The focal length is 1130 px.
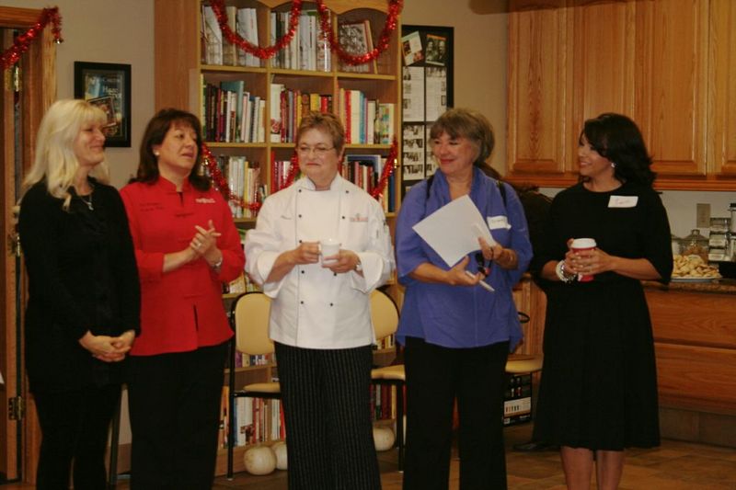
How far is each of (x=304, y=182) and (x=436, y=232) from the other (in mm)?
501

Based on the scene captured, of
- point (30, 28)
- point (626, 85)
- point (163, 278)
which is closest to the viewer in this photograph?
point (163, 278)

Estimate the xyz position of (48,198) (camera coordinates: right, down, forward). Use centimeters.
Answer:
(-93, -14, 328)

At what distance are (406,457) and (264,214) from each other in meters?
0.96

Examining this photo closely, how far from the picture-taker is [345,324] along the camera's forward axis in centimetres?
377

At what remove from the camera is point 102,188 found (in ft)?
11.3

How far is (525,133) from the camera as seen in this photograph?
6.75 meters

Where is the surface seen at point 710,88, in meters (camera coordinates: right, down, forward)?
(1.81, -0.83, 5.94)

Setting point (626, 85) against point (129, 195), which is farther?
point (626, 85)

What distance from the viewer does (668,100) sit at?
20.0 ft

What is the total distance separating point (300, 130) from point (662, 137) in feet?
9.76

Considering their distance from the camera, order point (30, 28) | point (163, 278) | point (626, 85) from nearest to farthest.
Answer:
point (163, 278) < point (30, 28) < point (626, 85)

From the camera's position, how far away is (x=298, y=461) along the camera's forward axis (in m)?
3.87

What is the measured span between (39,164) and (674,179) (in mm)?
3836

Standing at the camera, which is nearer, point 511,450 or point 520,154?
point 511,450

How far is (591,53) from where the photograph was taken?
644 cm

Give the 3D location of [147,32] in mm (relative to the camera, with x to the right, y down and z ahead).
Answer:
(-1026, -989, 5238)

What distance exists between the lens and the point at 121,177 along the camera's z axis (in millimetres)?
5195

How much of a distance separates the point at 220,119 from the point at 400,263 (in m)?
1.76

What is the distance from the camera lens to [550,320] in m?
3.99

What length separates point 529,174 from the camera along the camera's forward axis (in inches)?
266

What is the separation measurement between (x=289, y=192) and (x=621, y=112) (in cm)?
299

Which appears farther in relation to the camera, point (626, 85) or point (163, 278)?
point (626, 85)
